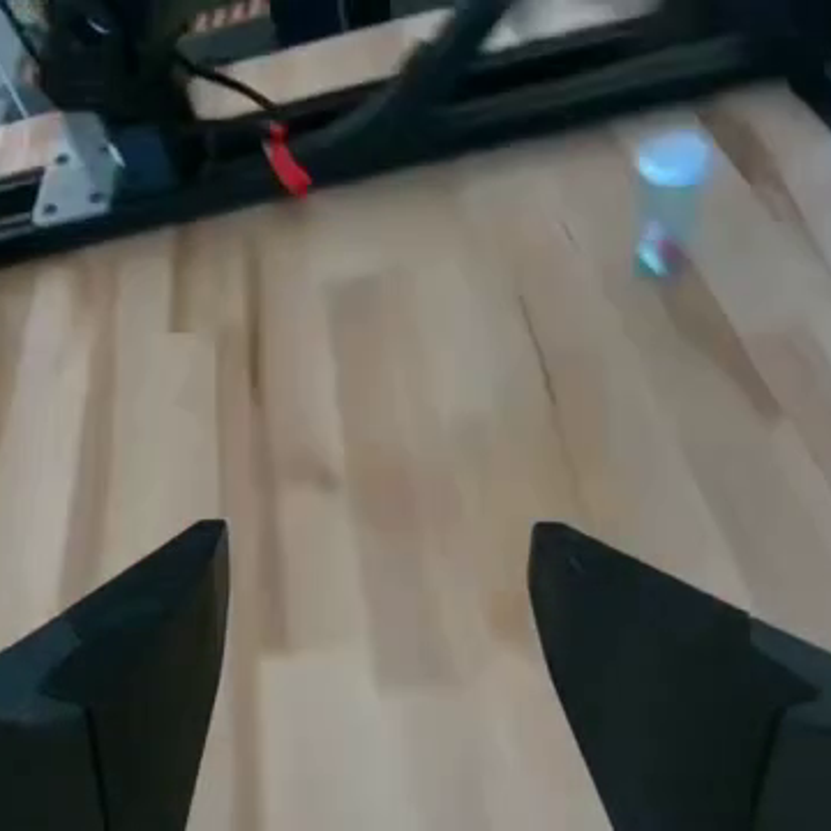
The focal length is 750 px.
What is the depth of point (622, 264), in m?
0.363
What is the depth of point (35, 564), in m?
0.337
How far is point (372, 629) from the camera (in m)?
0.283
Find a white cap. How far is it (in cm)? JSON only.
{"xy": [672, 153], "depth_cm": 33.1}
